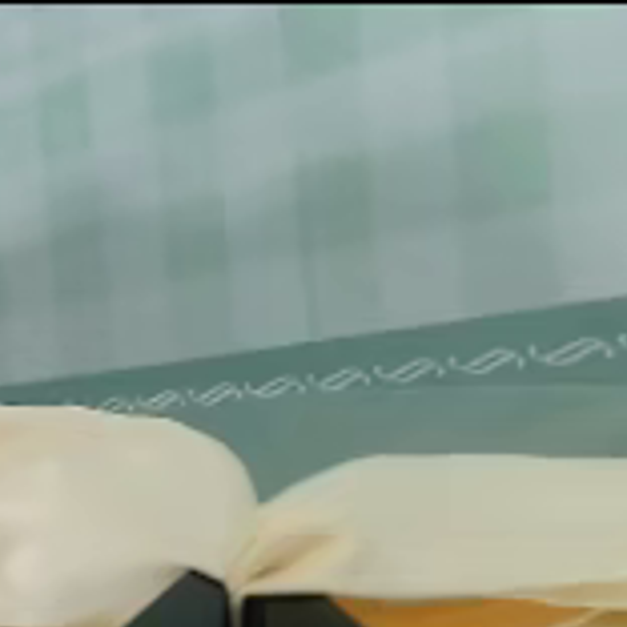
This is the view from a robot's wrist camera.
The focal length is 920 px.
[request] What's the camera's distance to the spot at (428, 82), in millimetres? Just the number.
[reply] 416
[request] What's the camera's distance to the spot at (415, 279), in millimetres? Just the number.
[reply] 414
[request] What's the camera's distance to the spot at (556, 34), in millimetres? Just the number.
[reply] 392
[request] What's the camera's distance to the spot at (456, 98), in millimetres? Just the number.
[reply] 410
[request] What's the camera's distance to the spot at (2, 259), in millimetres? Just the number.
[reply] 526
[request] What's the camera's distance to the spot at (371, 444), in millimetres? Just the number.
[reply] 419
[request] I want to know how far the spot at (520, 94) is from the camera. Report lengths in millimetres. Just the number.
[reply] 398
